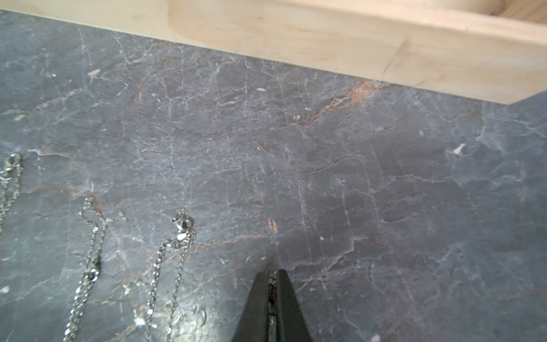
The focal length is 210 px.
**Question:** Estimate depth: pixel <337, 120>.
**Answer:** That's 0.112 m.

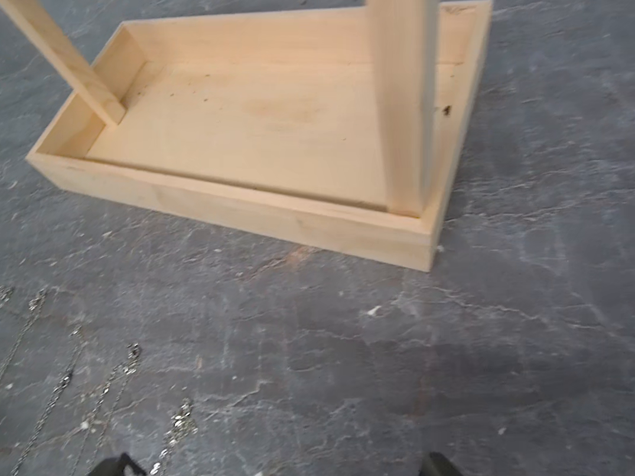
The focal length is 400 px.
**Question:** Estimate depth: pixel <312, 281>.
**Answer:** That's 0.227 m.

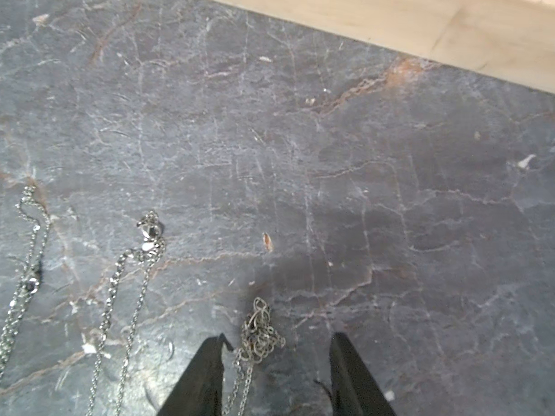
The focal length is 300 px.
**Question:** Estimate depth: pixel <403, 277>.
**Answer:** That's 0.116 m.

